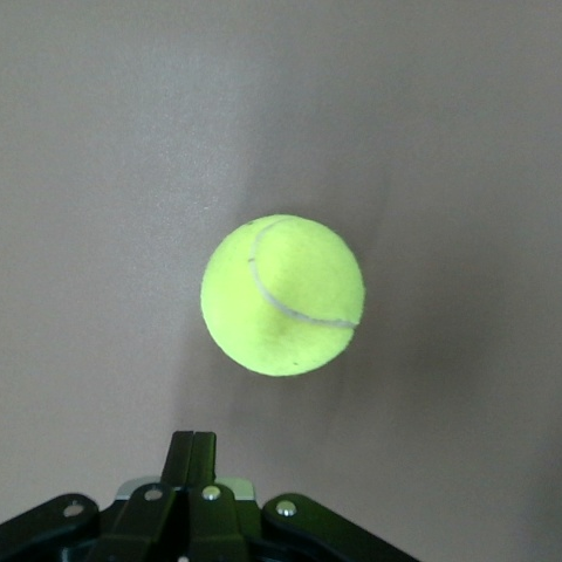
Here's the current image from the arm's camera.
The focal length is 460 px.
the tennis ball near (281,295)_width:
6 cm
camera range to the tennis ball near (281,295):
16 cm
